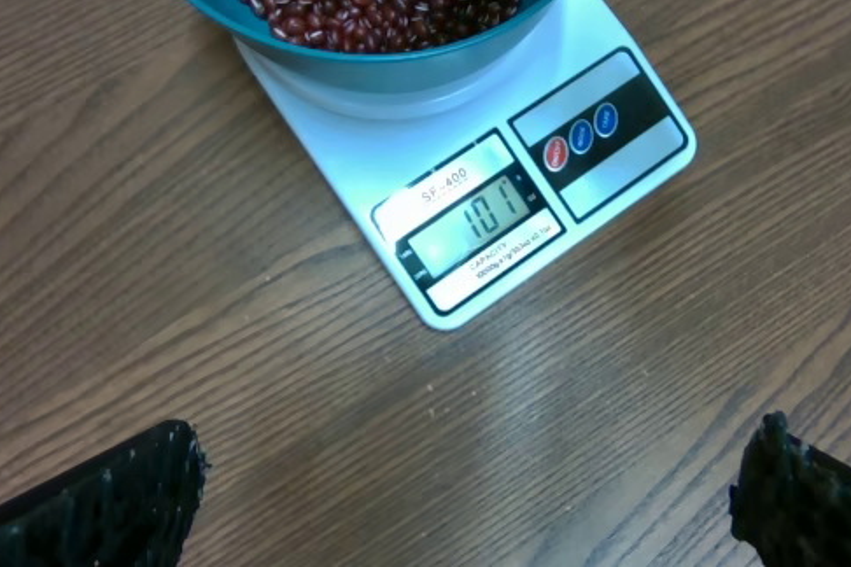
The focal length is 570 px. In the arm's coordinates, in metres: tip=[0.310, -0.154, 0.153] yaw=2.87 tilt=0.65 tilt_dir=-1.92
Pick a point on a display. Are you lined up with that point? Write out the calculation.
Display: at (464, 231)
Spot straight below the gripper: (456, 396)
Gap right in the picture ~ 0.002 m
Gap up in the picture ~ 0.070 m
Picture right, in the arm's axes = (cos(yaw), sin(yaw)) = (cos(2.87), sin(2.87)) = (-0.963, 0.268)
Picture up, in the arm's axes = (-sin(yaw), cos(yaw)) = (-0.268, -0.963)
Move = gap right * picture right + gap up * picture up = 0.002 * (-0.963, 0.268) + 0.070 * (-0.268, -0.963) = (-0.021, -0.067) m
Target = tip + move = (0.310, -0.154) + (-0.021, -0.067) = (0.289, -0.221) m
Distance to move = sqrt((-0.021)**2 + (-0.067)**2) = 0.070 m
Lined up (within 0.02 m)? 0.070 >= 0.02, so no
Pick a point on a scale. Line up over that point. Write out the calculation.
Scale: at (484, 167)
Spot straight below the gripper: (456, 396)
Gap right in the picture ~ 0.010 m
Gap up in the picture ~ 0.099 m
Picture right, in the arm's axes = (cos(yaw), sin(yaw)) = (cos(2.87), sin(2.87)) = (-0.963, 0.268)
Picture up, in the arm's axes = (-sin(yaw), cos(yaw)) = (-0.268, -0.963)
Move = gap right * picture right + gap up * picture up = 0.010 * (-0.963, 0.268) + 0.099 * (-0.268, -0.963) = (-0.036, -0.093) m
Target = tip + move = (0.310, -0.154) + (-0.036, -0.093) = (0.274, -0.247) m
Distance to move = sqrt((-0.036)**2 + (-0.093)**2) = 0.100 m
Already lined up (within 0.02 m)? 0.100 >= 0.02, so no
